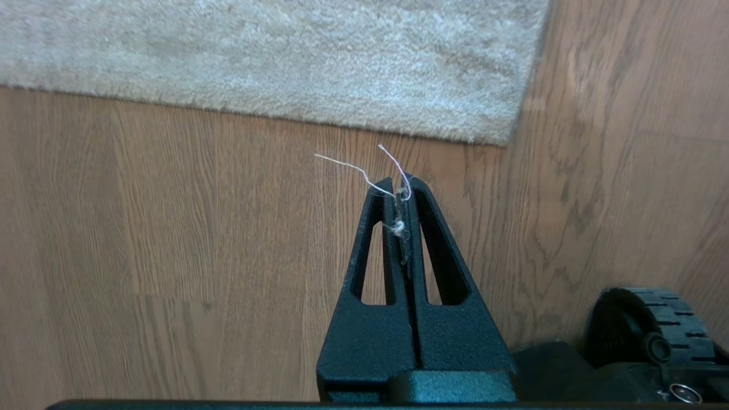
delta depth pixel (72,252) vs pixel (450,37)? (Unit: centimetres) 13.1 centimeters
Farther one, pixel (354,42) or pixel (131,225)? pixel (131,225)
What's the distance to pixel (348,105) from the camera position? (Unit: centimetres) 42.7 centimeters
